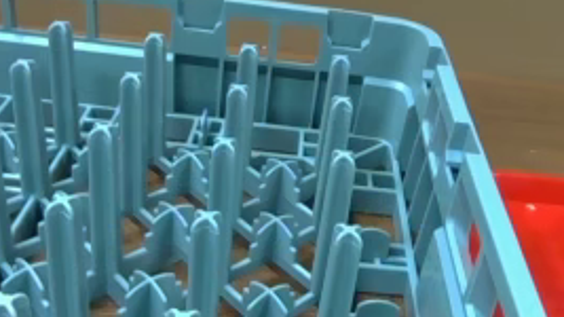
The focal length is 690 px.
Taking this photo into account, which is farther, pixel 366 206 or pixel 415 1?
pixel 415 1

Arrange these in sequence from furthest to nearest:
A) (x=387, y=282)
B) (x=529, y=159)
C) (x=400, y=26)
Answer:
(x=529, y=159) → (x=400, y=26) → (x=387, y=282)

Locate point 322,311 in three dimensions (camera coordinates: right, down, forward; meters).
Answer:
(0.017, 0.063, 0.284)

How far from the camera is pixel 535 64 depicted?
0.624 metres

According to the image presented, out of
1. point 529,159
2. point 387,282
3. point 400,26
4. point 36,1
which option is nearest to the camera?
point 387,282

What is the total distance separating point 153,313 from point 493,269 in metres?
0.156

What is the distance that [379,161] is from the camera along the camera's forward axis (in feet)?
1.521

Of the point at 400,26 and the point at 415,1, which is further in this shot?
the point at 415,1

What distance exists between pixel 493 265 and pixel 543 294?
0.156 m

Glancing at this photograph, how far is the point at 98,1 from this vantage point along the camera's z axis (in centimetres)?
43.6

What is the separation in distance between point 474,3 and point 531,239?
26.0cm

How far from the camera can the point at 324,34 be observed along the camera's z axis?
1.404ft

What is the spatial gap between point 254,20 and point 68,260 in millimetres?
222

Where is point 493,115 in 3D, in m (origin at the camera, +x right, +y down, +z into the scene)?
(0.172, -0.035, 0.543)

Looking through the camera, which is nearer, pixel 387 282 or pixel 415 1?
pixel 387 282

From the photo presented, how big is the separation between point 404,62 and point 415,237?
0.112 m

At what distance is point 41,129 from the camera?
0.370 metres

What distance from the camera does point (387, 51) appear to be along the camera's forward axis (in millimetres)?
430

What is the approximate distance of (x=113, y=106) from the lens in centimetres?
45.2

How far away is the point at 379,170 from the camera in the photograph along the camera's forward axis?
46.6 centimetres

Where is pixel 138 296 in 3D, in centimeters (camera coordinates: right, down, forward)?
(-6.2, 6.1, 31.3)

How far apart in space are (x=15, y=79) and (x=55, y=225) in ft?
0.385

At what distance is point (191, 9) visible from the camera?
0.434m
